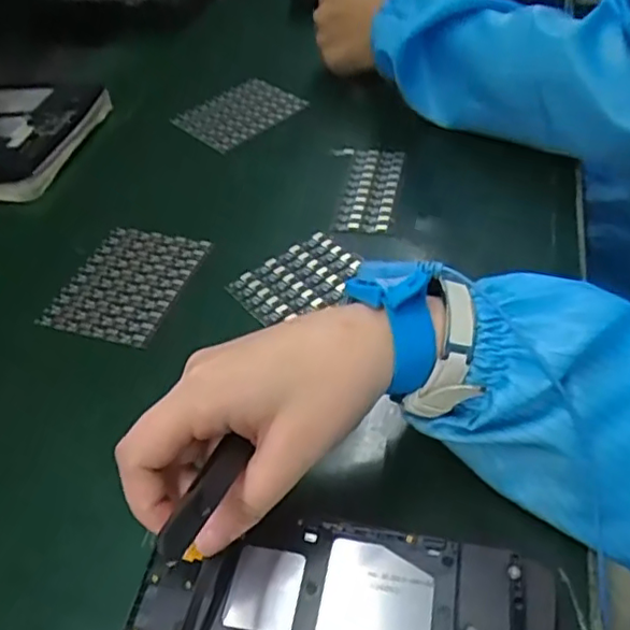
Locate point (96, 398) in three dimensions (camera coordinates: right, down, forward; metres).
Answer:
(-0.122, 0.046, 0.355)

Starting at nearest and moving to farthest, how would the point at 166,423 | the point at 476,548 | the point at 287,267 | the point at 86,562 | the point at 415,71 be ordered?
1. the point at 166,423
2. the point at 476,548
3. the point at 86,562
4. the point at 287,267
5. the point at 415,71

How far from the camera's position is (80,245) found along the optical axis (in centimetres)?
46.3

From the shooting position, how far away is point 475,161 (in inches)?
18.58

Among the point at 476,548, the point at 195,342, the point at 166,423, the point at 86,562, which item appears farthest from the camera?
the point at 195,342

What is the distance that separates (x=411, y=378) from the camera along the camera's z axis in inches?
10.16

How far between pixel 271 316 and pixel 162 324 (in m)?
0.07

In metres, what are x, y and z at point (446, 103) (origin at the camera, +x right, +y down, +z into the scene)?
(0.099, -0.159, 0.480)

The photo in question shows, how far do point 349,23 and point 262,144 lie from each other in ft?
0.39

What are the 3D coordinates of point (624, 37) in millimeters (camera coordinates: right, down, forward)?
(184, -165, 380)

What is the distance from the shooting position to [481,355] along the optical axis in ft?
0.83

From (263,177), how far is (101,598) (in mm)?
333

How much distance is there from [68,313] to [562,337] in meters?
0.30

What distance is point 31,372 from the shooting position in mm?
374

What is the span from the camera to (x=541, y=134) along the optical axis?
44.1 cm

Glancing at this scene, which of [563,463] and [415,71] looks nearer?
[563,463]

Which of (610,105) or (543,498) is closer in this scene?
(543,498)

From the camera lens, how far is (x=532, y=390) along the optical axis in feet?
0.81

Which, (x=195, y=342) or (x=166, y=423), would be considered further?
(x=195, y=342)

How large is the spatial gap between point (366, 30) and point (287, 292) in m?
0.24

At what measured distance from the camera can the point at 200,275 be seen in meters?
0.42

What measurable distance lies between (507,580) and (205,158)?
1.302 ft

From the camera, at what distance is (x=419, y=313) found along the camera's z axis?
24.6 cm
